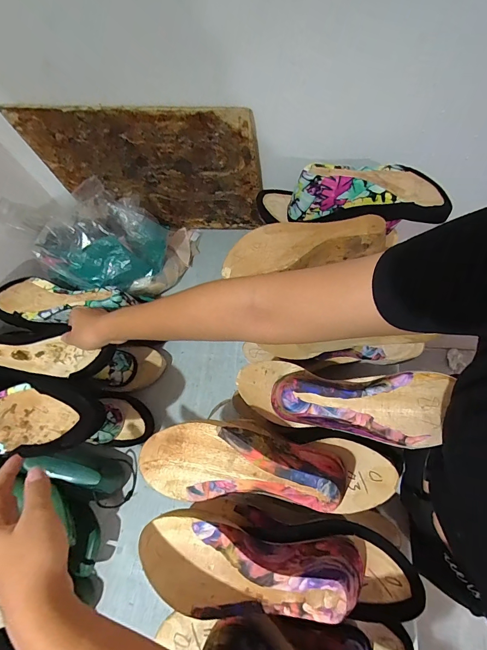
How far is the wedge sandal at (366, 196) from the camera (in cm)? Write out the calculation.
Edges: (256, 197), (449, 197)
Actual span ≈ 28.3 cm
Span in the image = 449 − 256 = 193 px
Focal length ≈ 330 px
Depth = focal length × actual span / span in the image = 330 × 28.3 / 193 = 48.4 cm
